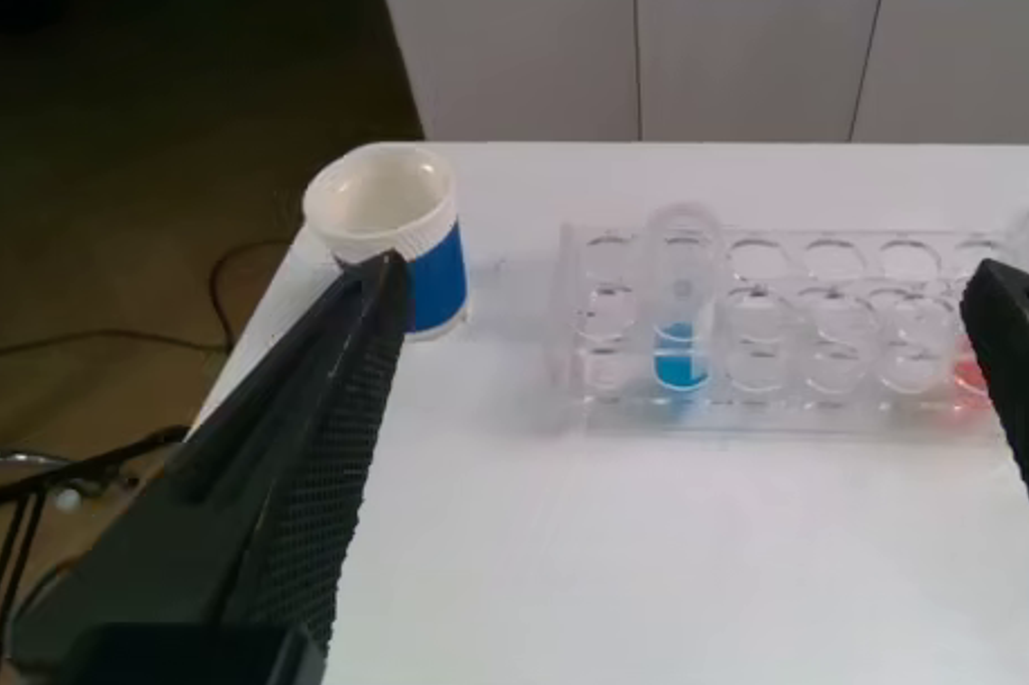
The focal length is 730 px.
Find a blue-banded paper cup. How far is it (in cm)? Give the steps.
Position in the image: (378, 203)
Endpoints: (344, 157), (467, 295)
Size in pixels = √((467 − 344)² + (295 − 157)²) = 185 px
True size ≈ 9.9 cm
Distance from the camera = focal length × true size / size in pixels = 730 × 9.9 / 185 = 39.1 cm
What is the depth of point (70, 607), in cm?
6.3
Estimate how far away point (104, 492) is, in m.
1.223
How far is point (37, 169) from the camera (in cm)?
189.3
